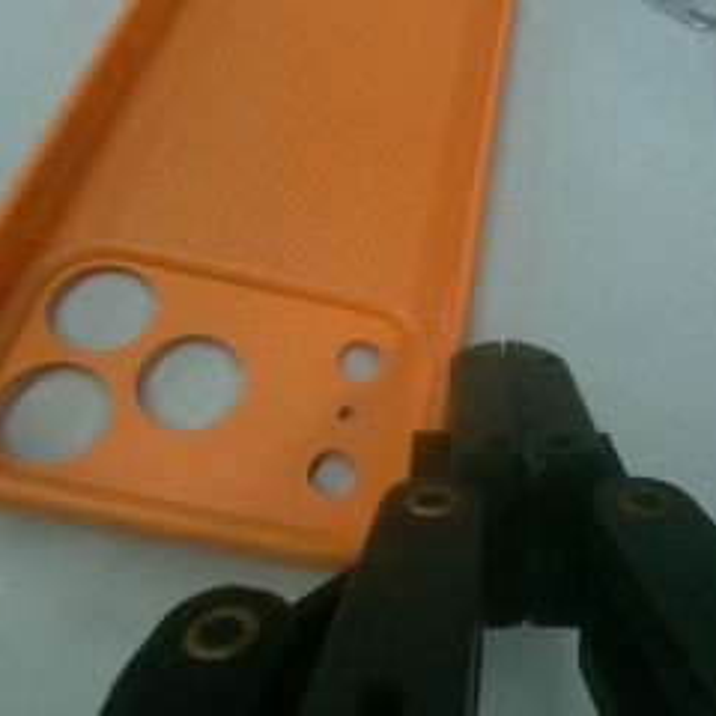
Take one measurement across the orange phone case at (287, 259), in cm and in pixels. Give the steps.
Actual size ≈ 8.1 cm
Opposite edges: (2, 205), (468, 294)
Size in pixels = √((468 − 2)² + (294 − 205)²) = 474 px
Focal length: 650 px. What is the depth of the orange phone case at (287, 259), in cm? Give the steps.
Depth = focal length × actual size / size in pixels = 650 × 8.1 / 474 = 11.1 cm
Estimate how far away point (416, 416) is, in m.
0.104
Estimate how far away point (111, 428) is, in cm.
10.2
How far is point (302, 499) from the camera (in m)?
0.094
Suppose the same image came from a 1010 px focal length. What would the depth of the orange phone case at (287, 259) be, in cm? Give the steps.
Depth = focal length × actual size / size in pixels = 1010 × 8.1 / 474 = 17.3 cm
